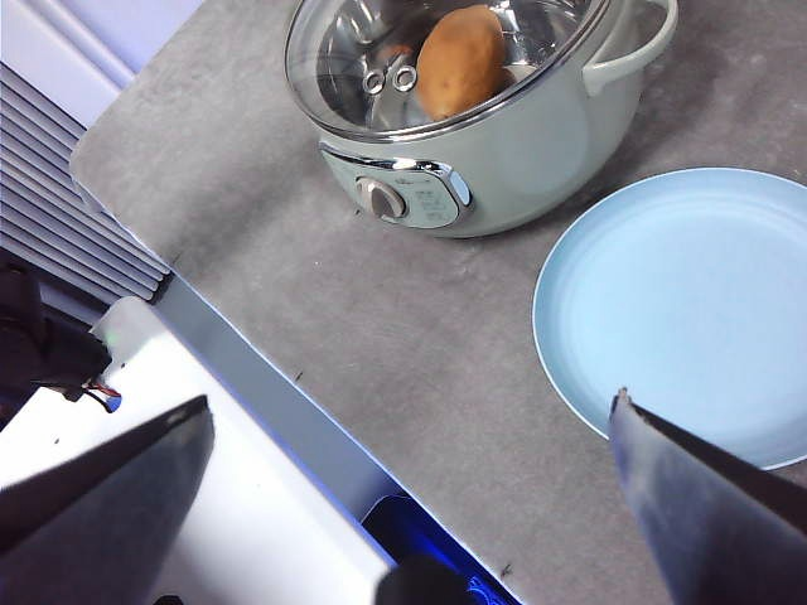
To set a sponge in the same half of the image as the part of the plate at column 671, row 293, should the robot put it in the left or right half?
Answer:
Right.
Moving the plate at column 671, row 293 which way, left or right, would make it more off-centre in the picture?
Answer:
Right.
